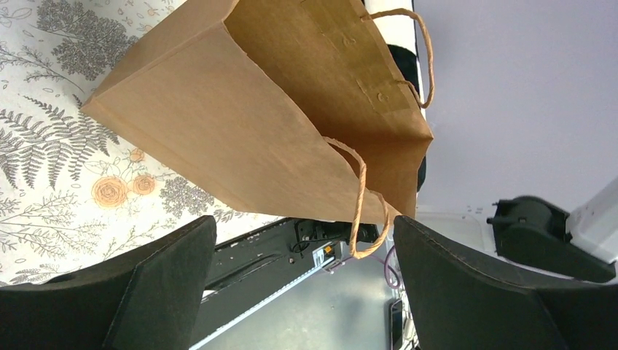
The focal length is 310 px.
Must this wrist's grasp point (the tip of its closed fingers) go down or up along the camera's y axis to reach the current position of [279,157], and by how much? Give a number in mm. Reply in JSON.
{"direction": "up", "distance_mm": 36}

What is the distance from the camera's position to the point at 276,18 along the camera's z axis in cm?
29.6

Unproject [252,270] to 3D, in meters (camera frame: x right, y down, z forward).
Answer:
(-0.101, 0.160, 0.545)

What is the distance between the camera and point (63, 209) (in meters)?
0.350

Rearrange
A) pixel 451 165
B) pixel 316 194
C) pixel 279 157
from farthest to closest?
1. pixel 451 165
2. pixel 316 194
3. pixel 279 157

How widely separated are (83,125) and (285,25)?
0.267 metres

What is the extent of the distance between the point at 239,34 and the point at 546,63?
0.644 meters

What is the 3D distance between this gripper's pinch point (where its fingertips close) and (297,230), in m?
0.489

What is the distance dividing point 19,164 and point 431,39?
0.812m

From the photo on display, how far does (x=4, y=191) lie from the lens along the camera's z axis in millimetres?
315

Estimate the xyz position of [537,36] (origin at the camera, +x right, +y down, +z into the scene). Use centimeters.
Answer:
(46.6, -29.2, 63.5)

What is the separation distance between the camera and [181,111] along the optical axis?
266 millimetres

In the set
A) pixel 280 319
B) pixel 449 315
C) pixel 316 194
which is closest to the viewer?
pixel 449 315

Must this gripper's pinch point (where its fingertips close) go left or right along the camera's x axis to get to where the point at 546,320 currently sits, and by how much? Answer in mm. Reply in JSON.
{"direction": "right", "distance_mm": 43}

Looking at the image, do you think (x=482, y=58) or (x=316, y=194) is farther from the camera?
(x=482, y=58)

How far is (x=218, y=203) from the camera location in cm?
50.3

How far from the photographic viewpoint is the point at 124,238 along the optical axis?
0.396 metres

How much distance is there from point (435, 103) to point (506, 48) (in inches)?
7.29

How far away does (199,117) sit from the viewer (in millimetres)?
264

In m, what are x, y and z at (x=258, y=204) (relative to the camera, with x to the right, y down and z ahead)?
(-0.073, 0.037, 0.438)

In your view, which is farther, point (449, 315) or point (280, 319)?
point (280, 319)

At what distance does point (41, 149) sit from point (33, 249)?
0.106 meters

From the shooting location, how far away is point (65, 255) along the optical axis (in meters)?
0.350

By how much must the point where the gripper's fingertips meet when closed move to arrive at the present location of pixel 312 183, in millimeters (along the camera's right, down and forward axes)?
(4, -14, 144)

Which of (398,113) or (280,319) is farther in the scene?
(280,319)

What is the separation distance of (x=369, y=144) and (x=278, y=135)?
0.671 feet

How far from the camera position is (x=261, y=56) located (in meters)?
0.349
